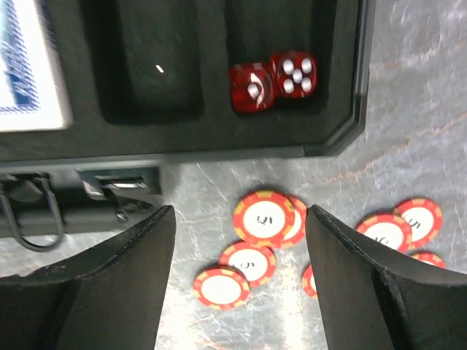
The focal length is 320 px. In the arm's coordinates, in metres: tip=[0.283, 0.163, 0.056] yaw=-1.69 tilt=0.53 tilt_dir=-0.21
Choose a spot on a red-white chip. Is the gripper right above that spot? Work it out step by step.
Red-white chip: at (419, 211)
Where the gripper would land: (236, 175)
Error right in the picture ≈ 0.122 m
Error up in the picture ≈ -0.029 m
Picture right, in the arm's axes = (cos(yaw), sin(yaw)) = (cos(-1.69), sin(-1.69)) = (-0.119, -0.993)
Picture up, in the arm's axes = (-sin(yaw), cos(yaw)) = (0.993, -0.119)
Move = error right * picture right + error up * picture up = 0.122 * (-0.119, -0.993) + (-0.029) * (0.993, -0.119) = (-0.043, -0.118) m
Target = tip + move = (0.283, 0.163) + (-0.043, -0.118) = (0.240, 0.045) m
Length of the move = sqrt((-0.043)^2 + (-0.118)^2) = 0.126 m
Lined up (within 0.02 m)? 0.126 >= 0.02, so no
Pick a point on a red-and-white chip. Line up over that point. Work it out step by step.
Red-and-white chip: at (385, 227)
Where the gripper would land: (236, 175)
Error right in the picture ≈ 0.099 m
Error up in the picture ≈ -0.038 m
Picture right, in the arm's axes = (cos(yaw), sin(yaw)) = (cos(-1.69), sin(-1.69)) = (-0.119, -0.993)
Picture up, in the arm's axes = (-sin(yaw), cos(yaw)) = (0.993, -0.119)
Move = error right * picture right + error up * picture up = 0.099 * (-0.119, -0.993) + (-0.038) * (0.993, -0.119) = (-0.050, -0.094) m
Target = tip + move = (0.283, 0.163) + (-0.050, -0.094) = (0.233, 0.069) m
Length of the move = sqrt((-0.050)^2 + (-0.094)^2) = 0.106 m
Lined up before the move (within 0.02 m)? 0.106 >= 0.02, so no
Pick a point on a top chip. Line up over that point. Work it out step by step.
Top chip: at (263, 216)
Where the gripper would land: (236, 175)
Error right in the picture ≈ 0.016 m
Error up in the picture ≈ -0.027 m
Picture right, in the arm's axes = (cos(yaw), sin(yaw)) = (cos(-1.69), sin(-1.69)) = (-0.119, -0.993)
Picture up, in the arm's axes = (-sin(yaw), cos(yaw)) = (0.993, -0.119)
Move = error right * picture right + error up * picture up = 0.016 * (-0.119, -0.993) + (-0.027) * (0.993, -0.119) = (-0.029, -0.013) m
Target = tip + move = (0.283, 0.163) + (-0.029, -0.013) = (0.254, 0.150) m
Length of the move = sqrt((-0.029)^2 + (-0.013)^2) = 0.032 m
Lined up before the move (within 0.02 m)? 0.032 >= 0.02, so no
